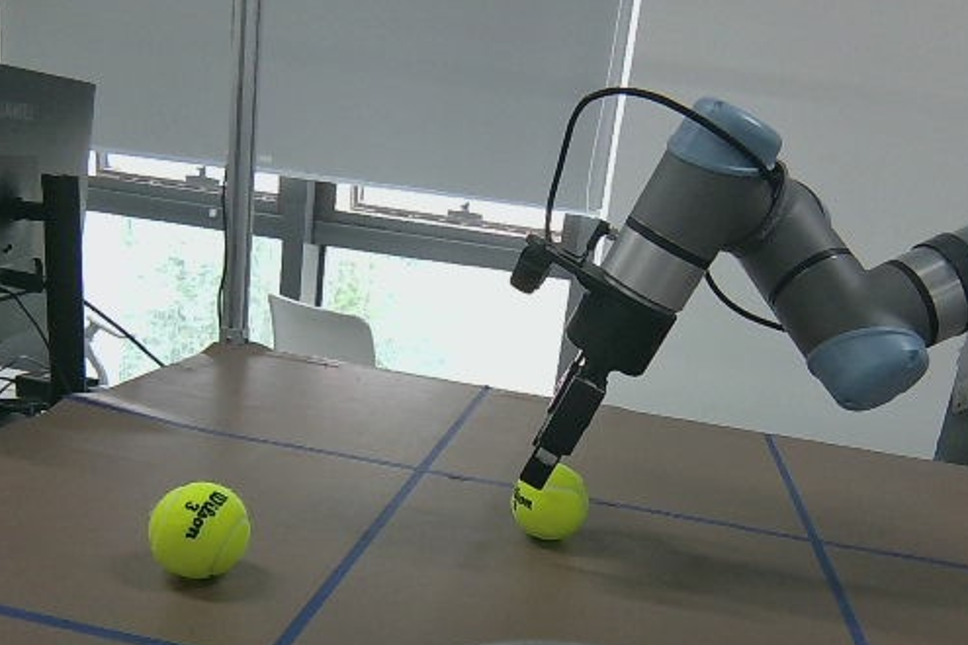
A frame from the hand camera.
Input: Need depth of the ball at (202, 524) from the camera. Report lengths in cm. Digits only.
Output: 62.4
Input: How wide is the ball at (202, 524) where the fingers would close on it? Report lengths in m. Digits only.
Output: 0.067
